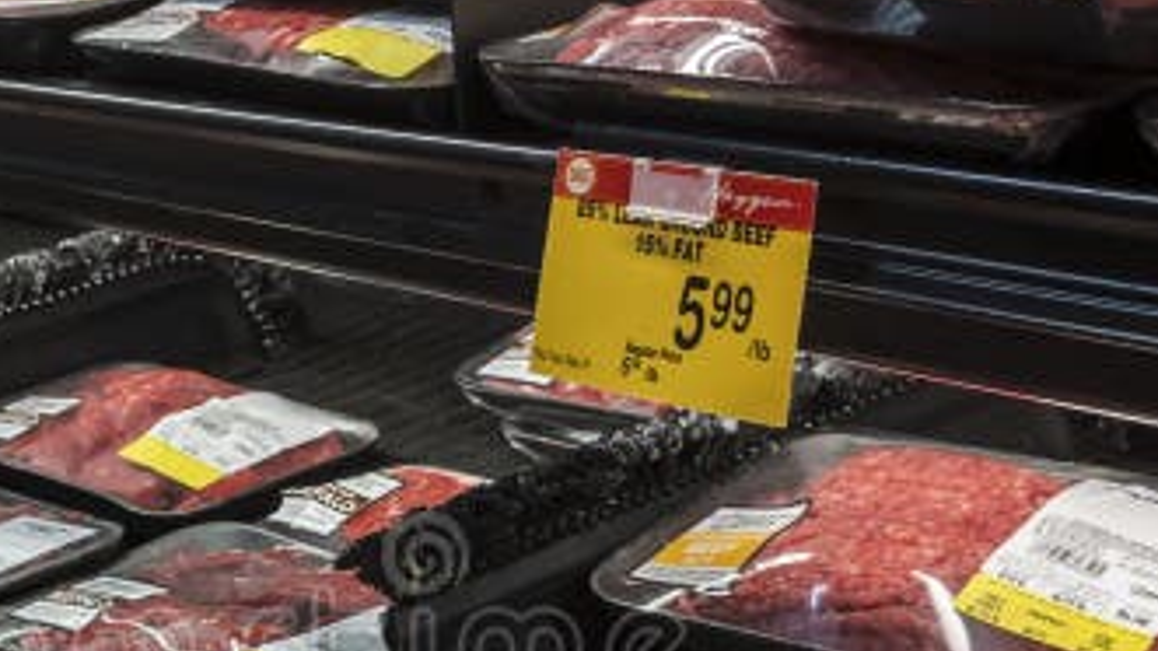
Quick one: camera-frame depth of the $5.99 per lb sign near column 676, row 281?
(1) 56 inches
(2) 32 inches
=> 2
